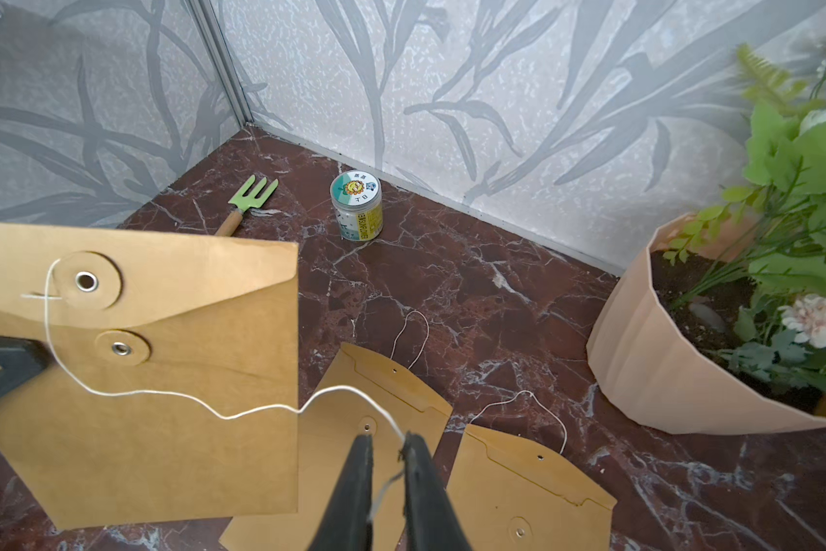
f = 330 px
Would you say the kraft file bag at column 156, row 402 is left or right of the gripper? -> left
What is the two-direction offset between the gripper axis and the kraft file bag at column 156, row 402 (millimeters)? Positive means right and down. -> (-132, 63)
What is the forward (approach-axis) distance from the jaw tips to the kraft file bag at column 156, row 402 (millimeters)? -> 70
